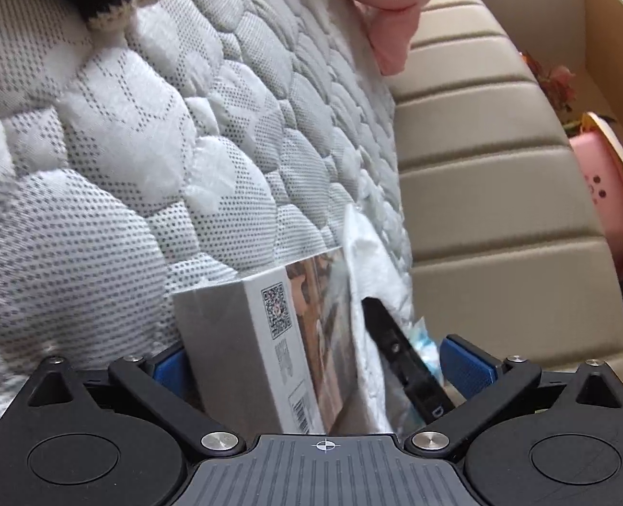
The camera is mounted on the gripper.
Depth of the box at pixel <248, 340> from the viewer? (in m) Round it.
0.11
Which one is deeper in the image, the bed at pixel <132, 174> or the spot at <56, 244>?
bed at pixel <132, 174>
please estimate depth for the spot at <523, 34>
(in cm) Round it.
104
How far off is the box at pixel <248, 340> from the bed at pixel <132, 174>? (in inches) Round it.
3
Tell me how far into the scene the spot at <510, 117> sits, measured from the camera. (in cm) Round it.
56
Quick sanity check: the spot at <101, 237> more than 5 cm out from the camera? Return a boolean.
True
